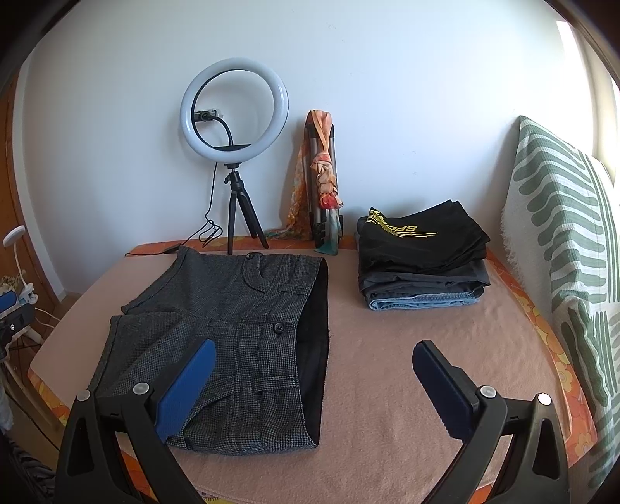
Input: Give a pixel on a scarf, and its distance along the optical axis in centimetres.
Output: <322, 182>, 46.7 centimetres
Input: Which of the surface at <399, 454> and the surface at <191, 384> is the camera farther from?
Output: The surface at <399, 454>
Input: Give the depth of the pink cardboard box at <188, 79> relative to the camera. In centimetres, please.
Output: I'd need a view that shows the pink cardboard box, and this one doesn't.
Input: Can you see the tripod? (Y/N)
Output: Y
